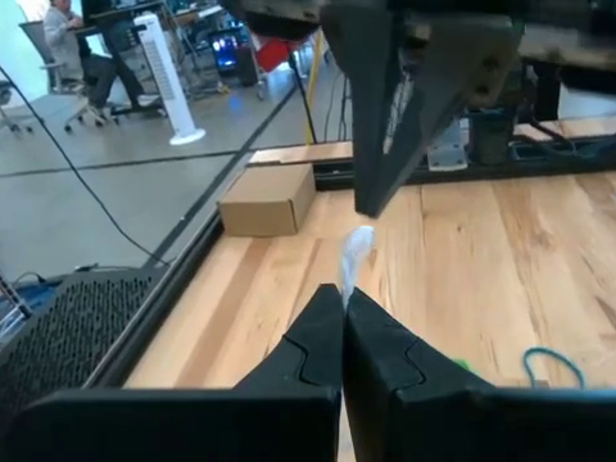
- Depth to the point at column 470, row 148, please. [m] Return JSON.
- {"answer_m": 0.567}
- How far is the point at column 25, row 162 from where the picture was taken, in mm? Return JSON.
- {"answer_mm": 3635}
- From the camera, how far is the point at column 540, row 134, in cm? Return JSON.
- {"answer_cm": 58.7}
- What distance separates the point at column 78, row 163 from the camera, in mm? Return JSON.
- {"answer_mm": 3381}
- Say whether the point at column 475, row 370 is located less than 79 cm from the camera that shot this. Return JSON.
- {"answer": true}
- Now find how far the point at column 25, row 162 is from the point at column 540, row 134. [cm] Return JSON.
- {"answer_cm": 419.3}
